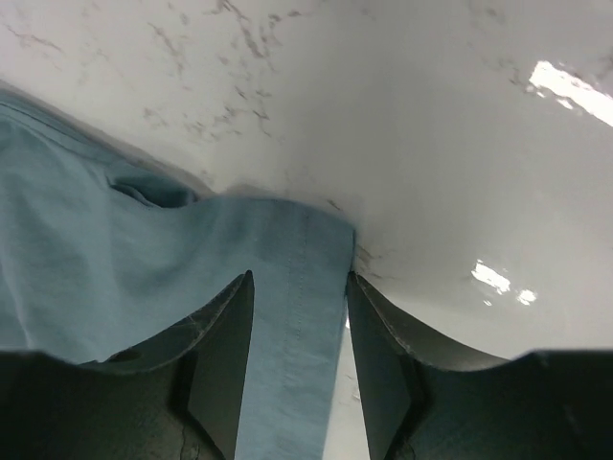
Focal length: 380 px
sideways offset the cloth at (113, 253) vs gripper
(in inches) Digits only. Count right as positive.
Answer:
-3.7
the depth at the cloth at (113, 253)? (in inches) Digits only.
Answer:
7.3
